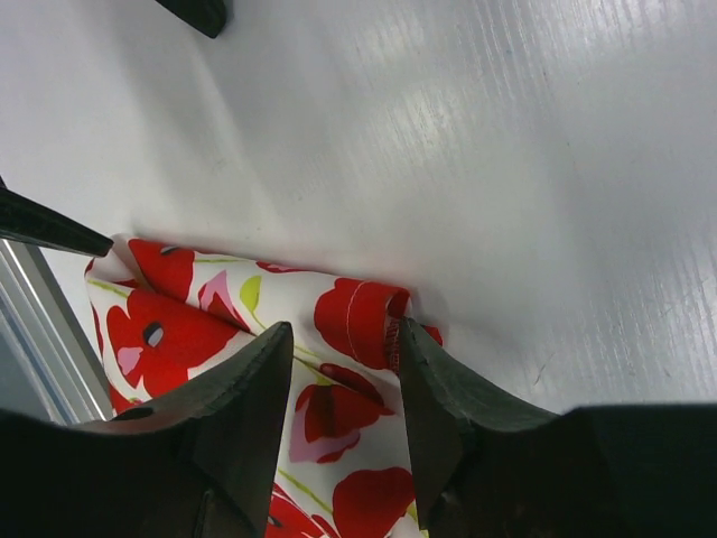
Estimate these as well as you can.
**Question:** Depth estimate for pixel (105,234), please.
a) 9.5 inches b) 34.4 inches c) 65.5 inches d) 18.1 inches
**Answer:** a) 9.5 inches

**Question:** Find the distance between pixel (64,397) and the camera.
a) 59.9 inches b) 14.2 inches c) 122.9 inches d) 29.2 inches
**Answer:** b) 14.2 inches

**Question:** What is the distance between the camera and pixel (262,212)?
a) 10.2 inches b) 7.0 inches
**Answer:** b) 7.0 inches

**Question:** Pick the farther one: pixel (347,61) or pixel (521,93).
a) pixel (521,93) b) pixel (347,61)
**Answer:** b) pixel (347,61)

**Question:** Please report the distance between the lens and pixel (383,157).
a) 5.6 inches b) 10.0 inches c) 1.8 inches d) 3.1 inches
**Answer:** a) 5.6 inches

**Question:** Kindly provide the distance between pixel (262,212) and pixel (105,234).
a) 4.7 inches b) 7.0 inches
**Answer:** a) 4.7 inches

